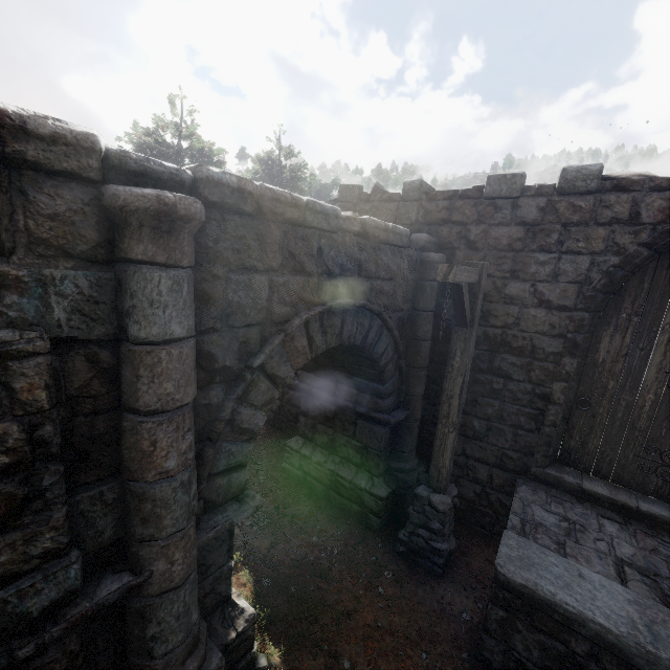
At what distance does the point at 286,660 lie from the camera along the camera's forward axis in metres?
3.85

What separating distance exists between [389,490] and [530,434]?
256cm

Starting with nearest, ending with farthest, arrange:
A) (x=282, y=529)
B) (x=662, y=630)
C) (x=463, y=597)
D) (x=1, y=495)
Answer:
(x=1, y=495) < (x=662, y=630) < (x=463, y=597) < (x=282, y=529)

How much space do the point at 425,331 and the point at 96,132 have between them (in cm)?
496

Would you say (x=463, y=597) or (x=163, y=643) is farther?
(x=463, y=597)

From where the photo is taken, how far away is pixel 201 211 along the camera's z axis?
90.1 inches

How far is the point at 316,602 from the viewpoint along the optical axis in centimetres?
455

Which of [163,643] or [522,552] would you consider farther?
[522,552]

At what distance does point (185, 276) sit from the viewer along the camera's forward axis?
2.31 metres

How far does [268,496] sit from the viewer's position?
21.1 feet

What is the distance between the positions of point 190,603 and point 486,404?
5081mm

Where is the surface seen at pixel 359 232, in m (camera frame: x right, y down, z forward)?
(0.30, -1.25, 4.09)

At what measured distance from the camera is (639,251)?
176 inches

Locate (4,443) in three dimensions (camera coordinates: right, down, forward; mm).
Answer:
(-1779, 584, 1805)

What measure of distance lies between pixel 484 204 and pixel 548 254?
127cm

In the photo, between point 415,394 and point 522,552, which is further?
point 415,394

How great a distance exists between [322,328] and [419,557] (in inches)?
166

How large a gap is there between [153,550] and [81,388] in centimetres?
134

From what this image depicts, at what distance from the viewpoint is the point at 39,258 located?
1870 mm

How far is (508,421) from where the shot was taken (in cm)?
578

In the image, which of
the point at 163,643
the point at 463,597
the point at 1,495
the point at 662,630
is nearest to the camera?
the point at 1,495

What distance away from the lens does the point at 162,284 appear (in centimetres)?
218

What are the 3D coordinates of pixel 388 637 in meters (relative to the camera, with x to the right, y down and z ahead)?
(0.69, 3.84, 4.26)
